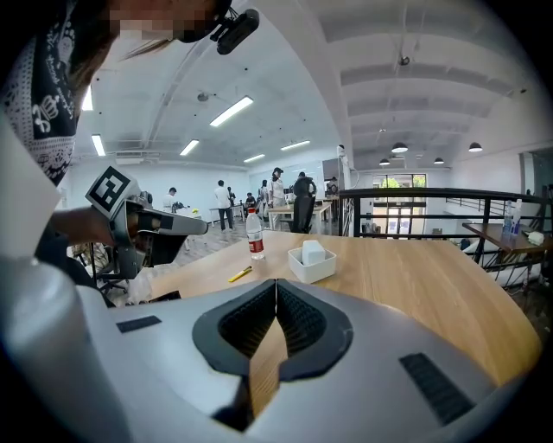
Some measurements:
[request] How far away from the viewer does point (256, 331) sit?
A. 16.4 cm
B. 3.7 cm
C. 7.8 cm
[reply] C
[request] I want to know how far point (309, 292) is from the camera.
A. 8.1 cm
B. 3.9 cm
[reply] A
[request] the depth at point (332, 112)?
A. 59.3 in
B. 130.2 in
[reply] A
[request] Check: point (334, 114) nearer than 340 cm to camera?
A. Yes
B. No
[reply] A
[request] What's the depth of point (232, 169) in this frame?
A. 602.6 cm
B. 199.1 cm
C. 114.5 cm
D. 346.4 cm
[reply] A
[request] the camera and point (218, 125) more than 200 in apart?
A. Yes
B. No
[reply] B
